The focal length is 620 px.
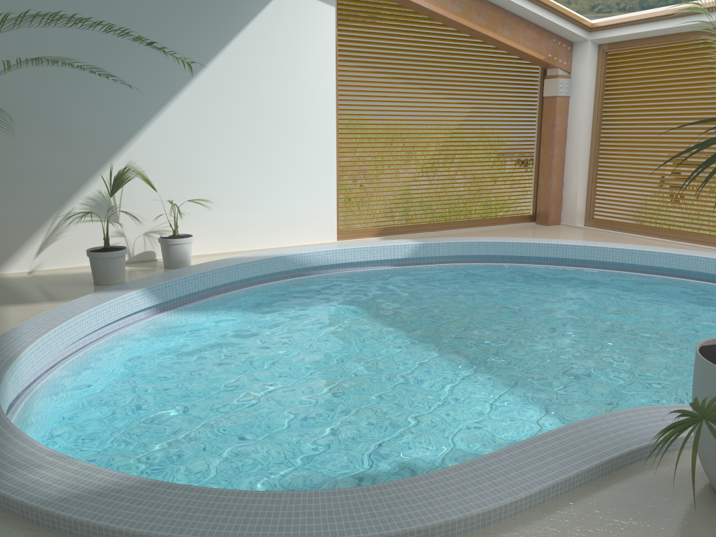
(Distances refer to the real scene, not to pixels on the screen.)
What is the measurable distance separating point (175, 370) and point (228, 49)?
15.2 feet

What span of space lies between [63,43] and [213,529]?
6.36 m

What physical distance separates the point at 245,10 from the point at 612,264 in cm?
594

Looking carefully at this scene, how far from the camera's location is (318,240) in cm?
900

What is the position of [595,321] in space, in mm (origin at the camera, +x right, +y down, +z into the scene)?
(2392, 532, 6248)

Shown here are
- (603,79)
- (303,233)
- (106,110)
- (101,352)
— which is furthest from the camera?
(603,79)

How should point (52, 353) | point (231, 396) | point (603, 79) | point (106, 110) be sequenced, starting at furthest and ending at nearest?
point (603, 79) → point (106, 110) → point (52, 353) → point (231, 396)

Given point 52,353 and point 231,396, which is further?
point 52,353

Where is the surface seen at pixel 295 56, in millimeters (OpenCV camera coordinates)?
(-838, -2843, 8307)

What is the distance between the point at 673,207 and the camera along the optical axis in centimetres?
958

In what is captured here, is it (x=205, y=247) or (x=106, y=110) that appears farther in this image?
(x=205, y=247)

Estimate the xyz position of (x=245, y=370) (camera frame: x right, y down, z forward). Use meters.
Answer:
(-0.90, 0.81, 4.96)

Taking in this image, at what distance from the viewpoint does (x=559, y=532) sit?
2.55m

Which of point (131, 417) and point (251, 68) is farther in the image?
point (251, 68)

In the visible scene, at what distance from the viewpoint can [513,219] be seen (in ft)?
36.2

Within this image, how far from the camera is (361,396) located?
176 inches

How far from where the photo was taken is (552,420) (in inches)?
161

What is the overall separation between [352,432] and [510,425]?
3.38 ft

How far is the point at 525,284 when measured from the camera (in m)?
7.74

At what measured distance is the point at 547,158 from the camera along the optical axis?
10690 millimetres

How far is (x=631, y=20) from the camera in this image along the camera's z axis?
363 inches

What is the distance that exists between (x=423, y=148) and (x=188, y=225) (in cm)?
932

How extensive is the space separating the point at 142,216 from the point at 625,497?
650 centimetres
